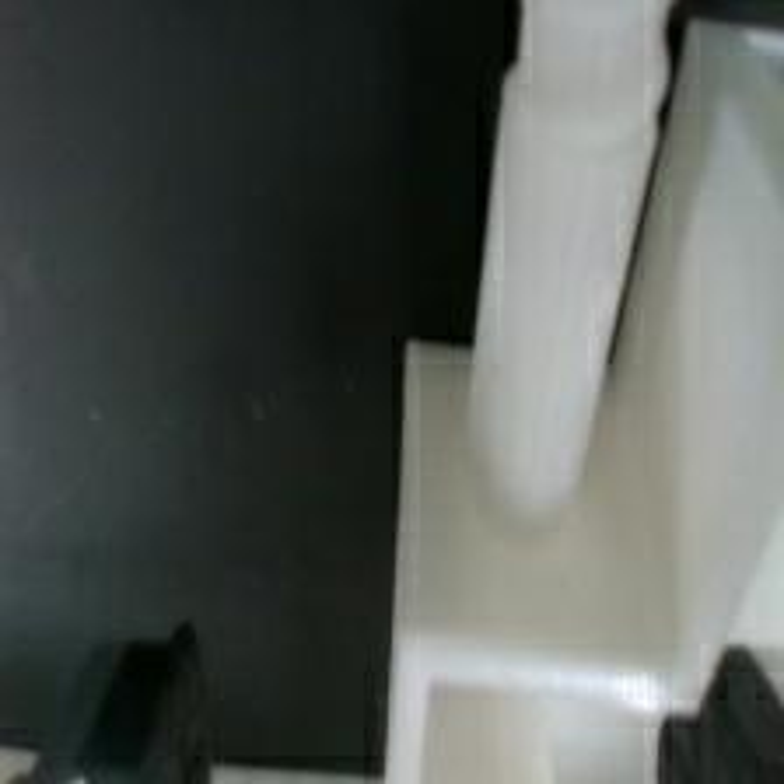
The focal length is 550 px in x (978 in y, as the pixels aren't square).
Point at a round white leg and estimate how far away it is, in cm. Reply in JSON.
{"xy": [561, 281], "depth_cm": 5.7}
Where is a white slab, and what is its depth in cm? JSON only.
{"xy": [603, 561], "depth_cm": 6.9}
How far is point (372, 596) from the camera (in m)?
0.108
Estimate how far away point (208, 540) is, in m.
0.103
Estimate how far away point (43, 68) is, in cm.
7.1
